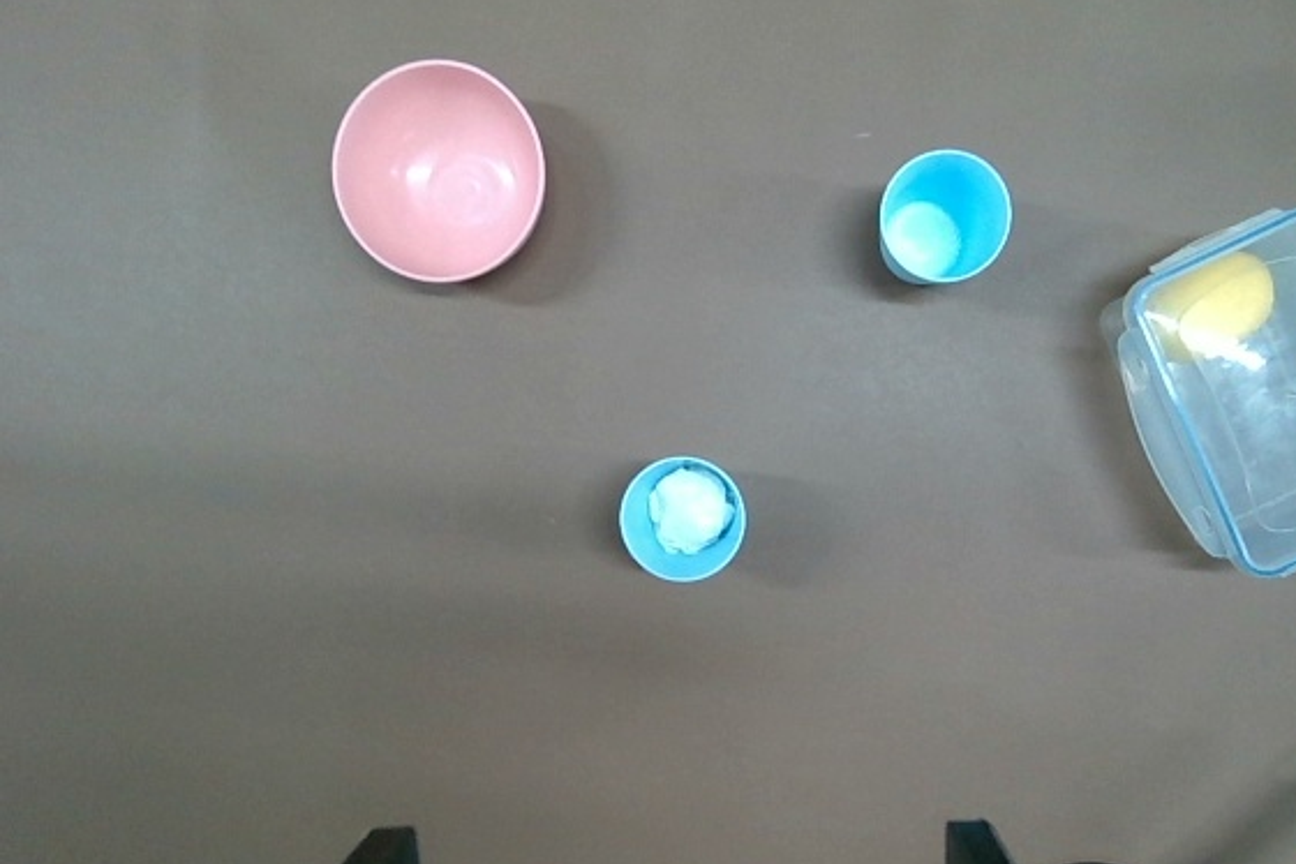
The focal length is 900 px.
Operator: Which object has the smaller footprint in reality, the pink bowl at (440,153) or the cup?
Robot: The cup.
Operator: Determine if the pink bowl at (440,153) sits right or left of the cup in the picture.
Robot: Left.
